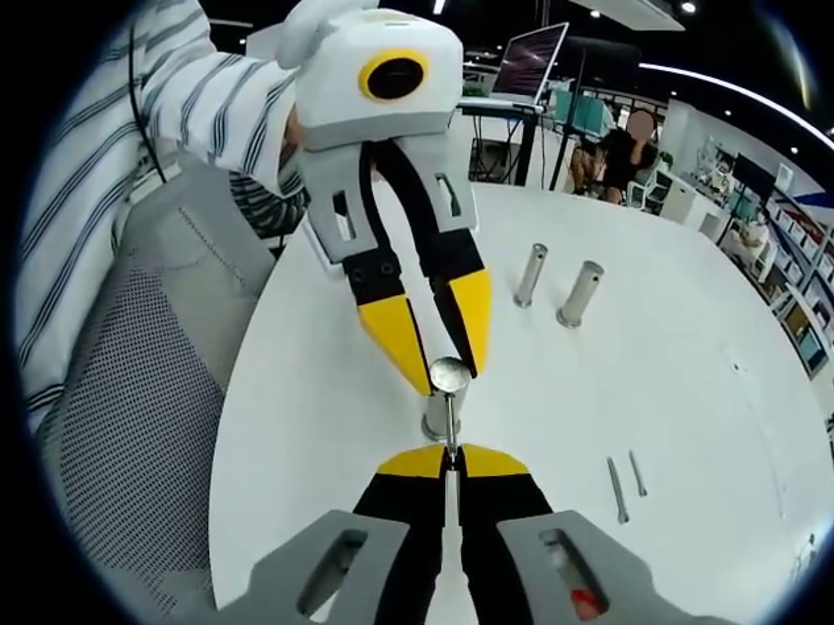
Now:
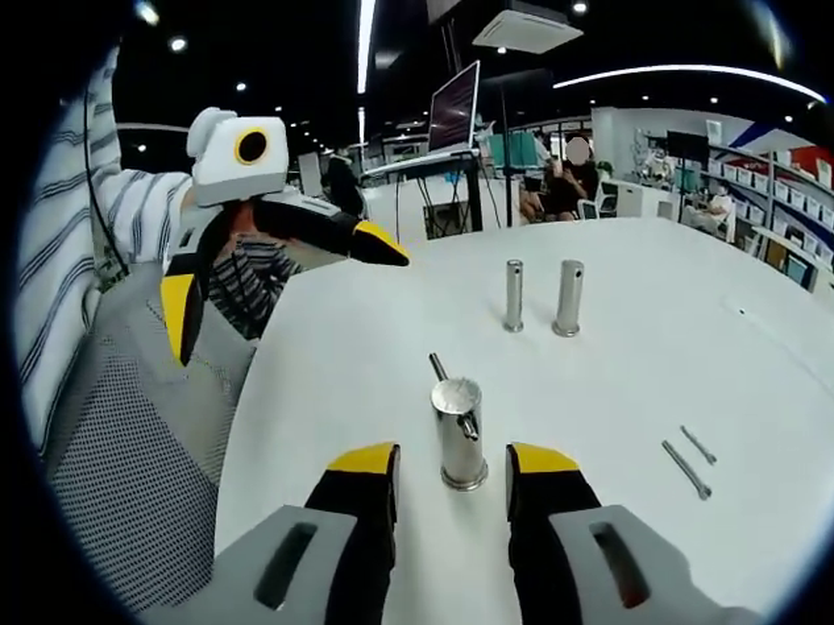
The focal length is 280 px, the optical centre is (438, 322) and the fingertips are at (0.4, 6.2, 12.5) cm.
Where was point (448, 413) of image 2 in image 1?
[439, 388]
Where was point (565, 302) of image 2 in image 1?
[576, 296]
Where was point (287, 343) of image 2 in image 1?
[308, 264]
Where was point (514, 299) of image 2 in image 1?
[530, 279]
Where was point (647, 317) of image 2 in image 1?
[648, 336]
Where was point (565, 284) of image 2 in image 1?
[581, 282]
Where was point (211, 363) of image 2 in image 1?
[223, 256]
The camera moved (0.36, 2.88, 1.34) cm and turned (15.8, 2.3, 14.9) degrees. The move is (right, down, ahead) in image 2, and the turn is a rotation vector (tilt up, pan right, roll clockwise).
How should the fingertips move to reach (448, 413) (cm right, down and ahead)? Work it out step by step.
Same point in image 1: (439, 388)
Lens distortion: small
Corrected for the turn = (439, 388) rotated by (-15.8, -2.3, -14.9) degrees = (457, 475)
Parallax in y = 475 - 413 = 62 px
Pixels from centre = 475 - 322 = 153 px
Depth = (focal length · move down - pixels from centre · move ahead) / parallax = (280 · 2.88 - 153 · 1.34) / 62 = (806.4 - 205.02) / 62 = 601.38 / 62 = 9.7 cm
Right of the camera = (x - centre x) · depth / focal length = (448 - 438) · 9.7 / 280 = 0.3 cm
Down from the camera = (y - centre y) · depth / focal length = (413 - 322) · 9.7 / 280 = 3.2 cm
Offset = (right, down, depth) - fingertips = (0.3, 3.2, 9.7) - (0.4, 6.2, 12.5) = (-0.1, -3.0, -2.8) cm
Between the fingers? no
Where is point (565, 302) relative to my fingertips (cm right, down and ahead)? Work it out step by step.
Same point in image 1: (576, 296)
Lens distortion: too large to triangulate
Estimated depth ≈ 21.7 cm
Right of the camera ≈ 10.7 cm
Down from the camera ≈ -1.7 cm
Offset = (right, down, depth) - fingertips = (10.7, -1.7, 21.7) - (0.4, 6.2, 12.5) = (10.3, -7.9, 9.2) cm
Between the fingers? no
